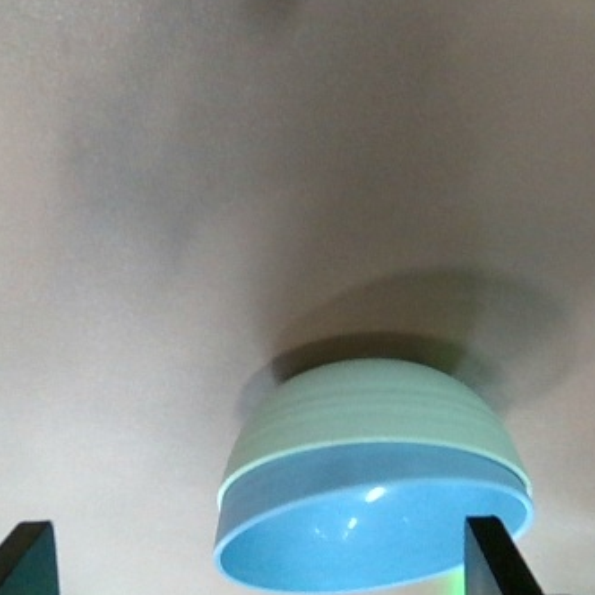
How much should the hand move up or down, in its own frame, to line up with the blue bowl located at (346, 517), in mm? down: 84
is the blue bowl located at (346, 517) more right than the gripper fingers Yes.
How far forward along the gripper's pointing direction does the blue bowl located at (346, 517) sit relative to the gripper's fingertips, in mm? 177
